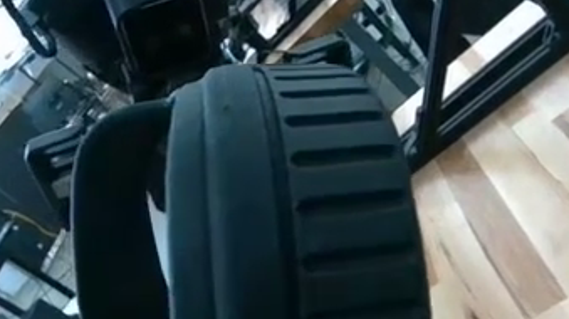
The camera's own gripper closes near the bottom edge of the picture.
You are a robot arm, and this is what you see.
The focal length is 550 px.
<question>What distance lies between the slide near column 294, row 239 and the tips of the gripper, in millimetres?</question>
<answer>47</answer>
